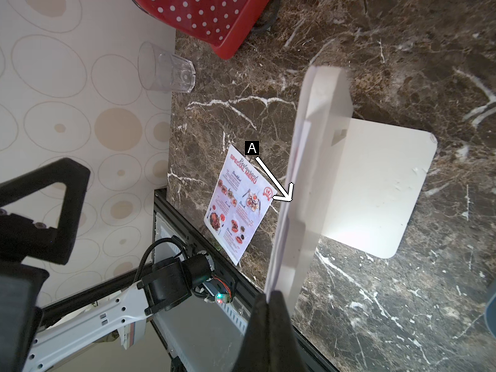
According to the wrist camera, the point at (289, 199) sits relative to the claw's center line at 0.043 metres up.
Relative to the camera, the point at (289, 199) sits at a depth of 0.088 metres.
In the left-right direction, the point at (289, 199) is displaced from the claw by 0.008 metres right.
